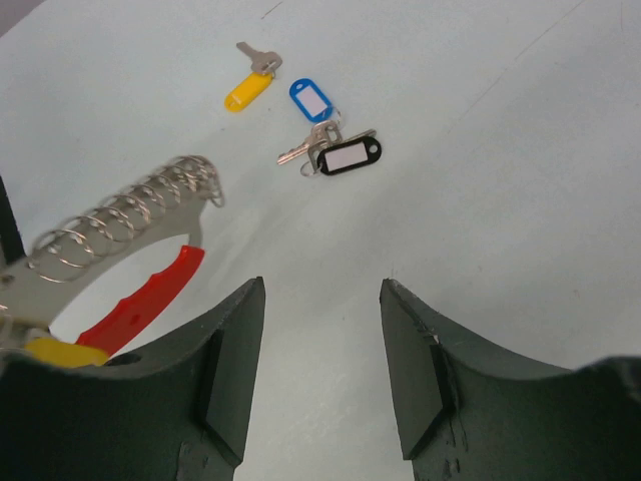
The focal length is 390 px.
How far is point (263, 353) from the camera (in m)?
0.268
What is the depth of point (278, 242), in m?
0.288
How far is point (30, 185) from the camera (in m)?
0.378
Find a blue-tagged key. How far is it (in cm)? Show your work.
Position in the image: (316, 107)
Edge pixels: (300, 109), (321, 92)
Size in pixels = √((321 − 300)² + (109 − 92)²) = 27 px
Real size ≈ 2.1 cm
Distance from the camera = focal length × real size / size in pixels = 390 × 2.1 / 27 = 30.3 cm
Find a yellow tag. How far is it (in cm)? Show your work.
Position in the image: (256, 82)
Edge pixels: (228, 109), (263, 75)
Size in pixels = √((263 − 228)² + (109 − 75)²) = 49 px
Real size ≈ 4.2 cm
Distance from the camera = focal length × real size / size in pixels = 390 × 4.2 / 49 = 33.4 cm
